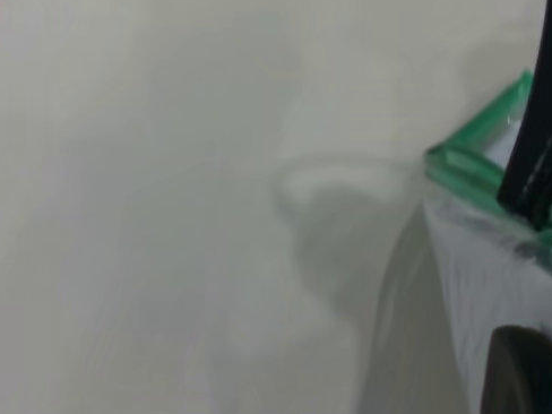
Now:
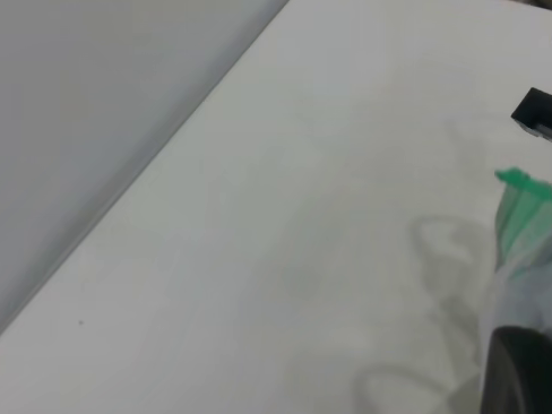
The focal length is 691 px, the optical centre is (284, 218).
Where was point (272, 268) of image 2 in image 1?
[138, 148]
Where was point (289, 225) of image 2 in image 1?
[155, 92]
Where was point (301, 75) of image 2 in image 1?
out of view
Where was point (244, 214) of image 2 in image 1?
[99, 86]
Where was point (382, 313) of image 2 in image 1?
[275, 182]
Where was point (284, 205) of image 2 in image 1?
[148, 68]
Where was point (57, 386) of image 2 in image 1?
out of view
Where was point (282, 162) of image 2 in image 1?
[141, 15]
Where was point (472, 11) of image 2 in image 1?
out of view
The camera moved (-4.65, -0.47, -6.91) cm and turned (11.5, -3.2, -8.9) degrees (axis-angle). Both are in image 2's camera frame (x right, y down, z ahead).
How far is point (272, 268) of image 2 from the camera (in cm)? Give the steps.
In image 1: (138, 148)
Lens distortion: small
Without the rotation = (138, 148) rotated by (-11.5, 3.2, 8.9) degrees = (180, 268)
Shift in x = 180 - 272 = -92 px
Pixels from centre = 180 - 284 = -104 px
Depth = (focal length * move right - pixels from centre * move ahead) / shift = (691 * (-4.65) - (-104) * (-6.91)) / (-92) = (-3213.15 - 718.64) / (-92) = -3931.79 / (-92) = 42.7 cm
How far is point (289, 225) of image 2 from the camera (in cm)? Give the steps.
In image 1: (155, 92)
Lens distortion: small
Without the rotation = (155, 92) rotated by (-11.5, 3.2, 8.9) degrees = (206, 217)
Shift in x = 206 - 289 = -83 px
Pixels from centre = 206 - 284 = -78 px
Depth = (focal length * move right - pixels from centre * move ahead) / shift = (691 * (-4.65) - (-78) * (-6.91)) / (-83) = (-3213.15 - 538.98) / (-83) = -3752.13 / (-83) = 45.2 cm
